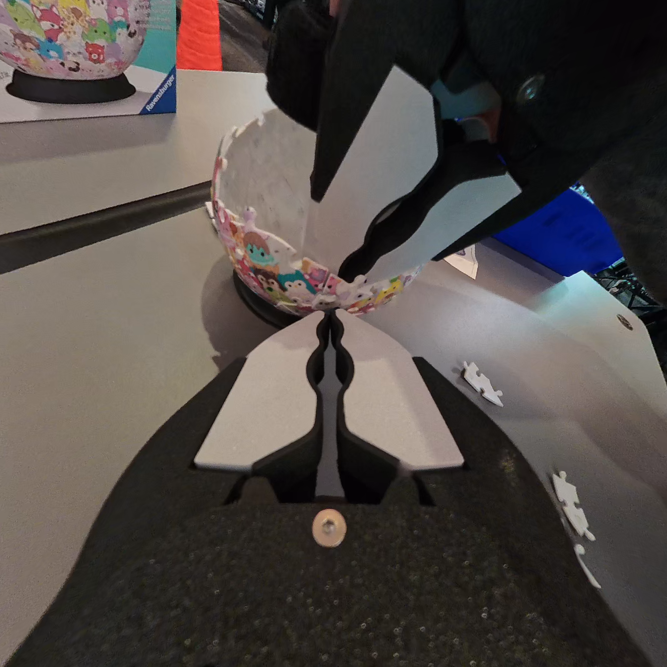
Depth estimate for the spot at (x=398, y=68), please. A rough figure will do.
Roughly 7 cm from the viewpoint.

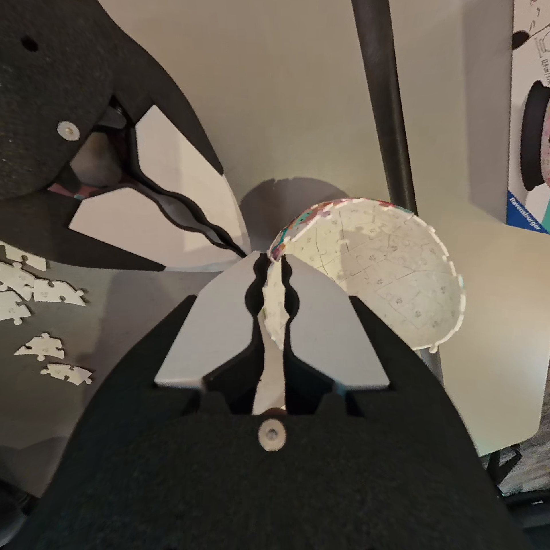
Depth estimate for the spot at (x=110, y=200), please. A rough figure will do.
Roughly 10 cm from the viewpoint.

